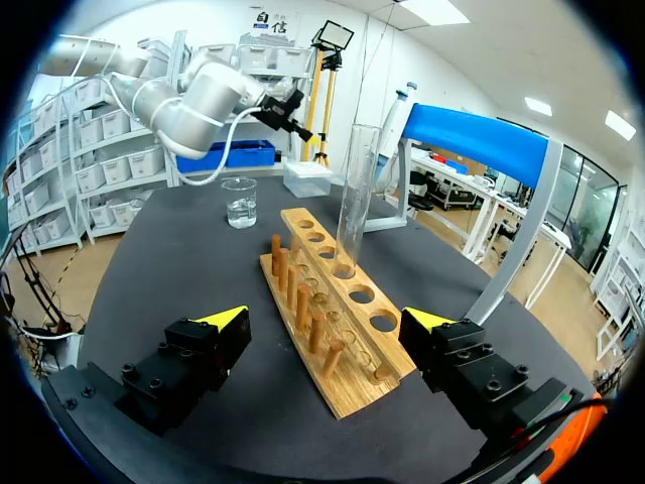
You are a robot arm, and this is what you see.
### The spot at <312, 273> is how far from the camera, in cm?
Approximately 28.8cm.

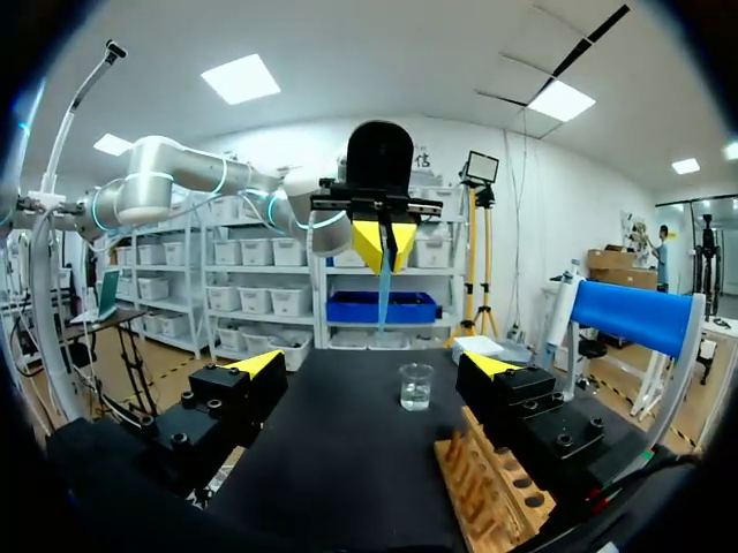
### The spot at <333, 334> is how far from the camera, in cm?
Approximately 213.3cm.

